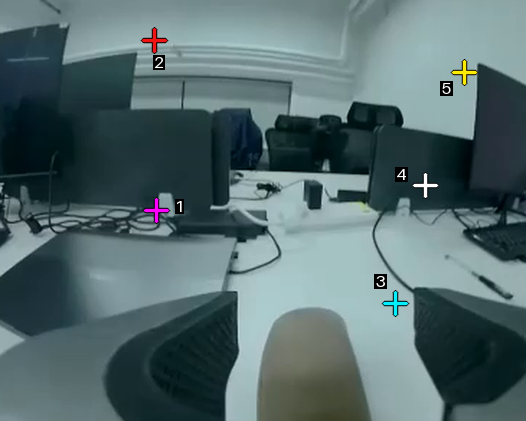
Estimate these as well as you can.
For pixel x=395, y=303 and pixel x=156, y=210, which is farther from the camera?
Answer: Pixel x=156, y=210.
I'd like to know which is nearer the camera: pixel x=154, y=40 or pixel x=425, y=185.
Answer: Pixel x=425, y=185.
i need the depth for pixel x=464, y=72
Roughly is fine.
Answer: Roughly 88 cm.
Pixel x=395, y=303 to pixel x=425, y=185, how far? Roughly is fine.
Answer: Roughly 43 cm.
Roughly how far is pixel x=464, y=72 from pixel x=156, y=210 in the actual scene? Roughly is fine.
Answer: Roughly 187 cm.
